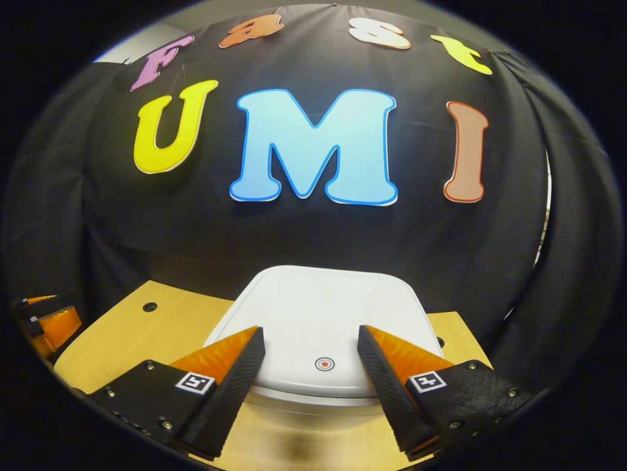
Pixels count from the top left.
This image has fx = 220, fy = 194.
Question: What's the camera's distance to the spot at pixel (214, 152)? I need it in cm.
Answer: 38.3 cm

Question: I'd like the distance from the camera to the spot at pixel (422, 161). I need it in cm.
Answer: 37.7 cm

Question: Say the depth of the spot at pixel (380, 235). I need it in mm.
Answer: 431 mm

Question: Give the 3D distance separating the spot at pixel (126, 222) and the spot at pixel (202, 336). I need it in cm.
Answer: 46.0 cm

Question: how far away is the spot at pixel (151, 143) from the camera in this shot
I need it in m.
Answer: 0.361 m

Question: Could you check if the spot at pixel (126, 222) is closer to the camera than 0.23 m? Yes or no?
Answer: no

